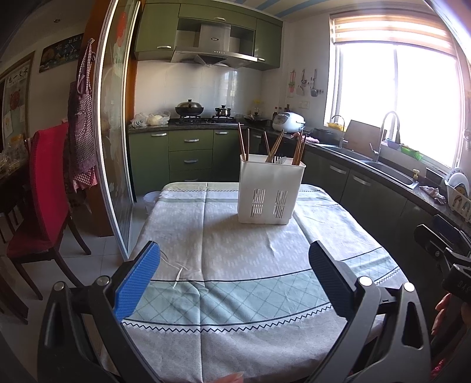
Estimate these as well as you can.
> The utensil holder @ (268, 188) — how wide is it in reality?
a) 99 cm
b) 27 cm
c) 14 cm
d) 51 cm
c)
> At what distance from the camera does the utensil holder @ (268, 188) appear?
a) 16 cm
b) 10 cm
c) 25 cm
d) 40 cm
d)
